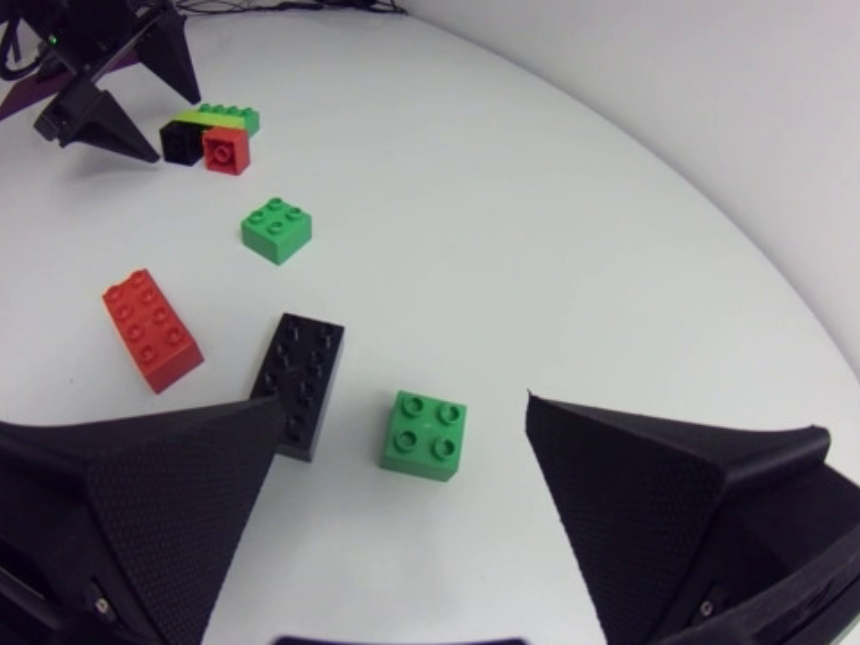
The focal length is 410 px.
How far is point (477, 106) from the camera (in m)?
0.442
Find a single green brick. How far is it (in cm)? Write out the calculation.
Location: (423, 430)
Edges: (388, 428), (461, 445)
Size in the image = sqrt((461 - 388)^2 + (445 - 428)^2) = 75 px
Real size ≈ 3.1 cm
Distance from the camera = focal length * real size / size in the image = 410 * 3.1 / 75 = 16.9 cm
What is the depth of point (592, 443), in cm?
7.7
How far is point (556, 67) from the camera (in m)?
0.579
